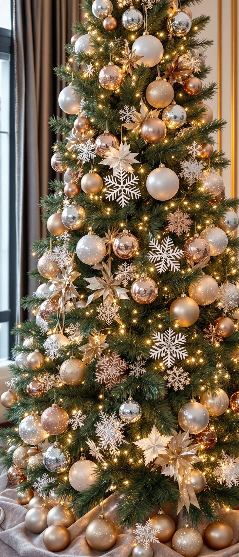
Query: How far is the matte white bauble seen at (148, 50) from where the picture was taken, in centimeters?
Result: 179.2
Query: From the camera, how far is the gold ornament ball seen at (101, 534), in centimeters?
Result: 169.8
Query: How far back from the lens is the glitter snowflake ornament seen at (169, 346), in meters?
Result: 1.731
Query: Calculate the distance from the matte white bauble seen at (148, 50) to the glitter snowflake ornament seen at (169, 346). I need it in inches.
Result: 34.2
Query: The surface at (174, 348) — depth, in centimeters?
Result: 172.0
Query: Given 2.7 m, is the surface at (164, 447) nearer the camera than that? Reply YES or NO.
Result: YES
